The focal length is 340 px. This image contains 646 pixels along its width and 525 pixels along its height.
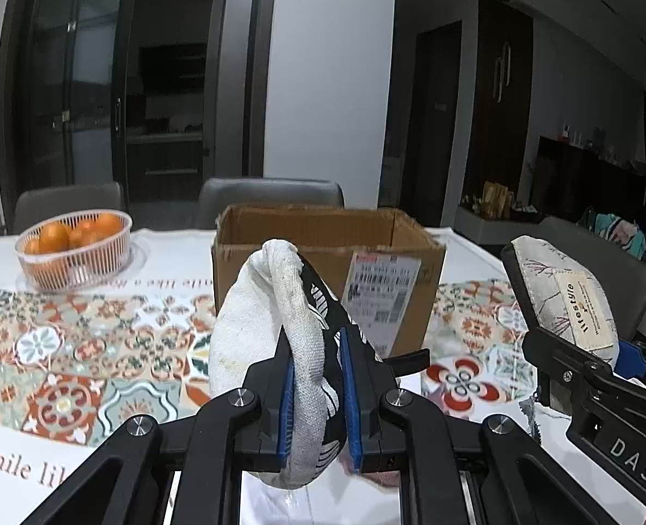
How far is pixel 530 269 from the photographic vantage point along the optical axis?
6.04 inches

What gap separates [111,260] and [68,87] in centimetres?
147.2

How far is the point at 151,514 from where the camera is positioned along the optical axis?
0.164 feet

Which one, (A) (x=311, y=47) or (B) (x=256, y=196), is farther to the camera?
(A) (x=311, y=47)

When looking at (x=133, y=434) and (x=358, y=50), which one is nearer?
(x=133, y=434)

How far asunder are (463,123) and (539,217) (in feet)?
3.494

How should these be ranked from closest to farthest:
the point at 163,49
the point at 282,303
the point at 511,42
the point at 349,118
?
1. the point at 282,303
2. the point at 349,118
3. the point at 511,42
4. the point at 163,49

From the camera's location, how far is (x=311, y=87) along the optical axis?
138.9 centimetres

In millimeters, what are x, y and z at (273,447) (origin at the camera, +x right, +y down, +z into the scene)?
(-11, 42, 68)

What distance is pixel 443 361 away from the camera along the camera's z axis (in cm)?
39.6

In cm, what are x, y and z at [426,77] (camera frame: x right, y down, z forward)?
(110.4, -194.9, 303.4)

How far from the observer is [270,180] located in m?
0.825

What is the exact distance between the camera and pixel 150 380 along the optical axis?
1.058 ft

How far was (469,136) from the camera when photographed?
2460 millimetres

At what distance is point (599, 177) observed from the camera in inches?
104.73

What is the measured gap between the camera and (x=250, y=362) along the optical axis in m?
0.117

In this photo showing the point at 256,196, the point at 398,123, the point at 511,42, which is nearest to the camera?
the point at 256,196

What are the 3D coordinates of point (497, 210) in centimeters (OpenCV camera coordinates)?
(140.3, -40.8, 239.6)

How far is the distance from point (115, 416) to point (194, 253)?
0.413m

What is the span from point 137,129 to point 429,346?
12.327ft

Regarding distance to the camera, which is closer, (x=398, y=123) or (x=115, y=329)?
(x=115, y=329)

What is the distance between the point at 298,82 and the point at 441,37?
89.81 inches

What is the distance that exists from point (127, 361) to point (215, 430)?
1.167 ft
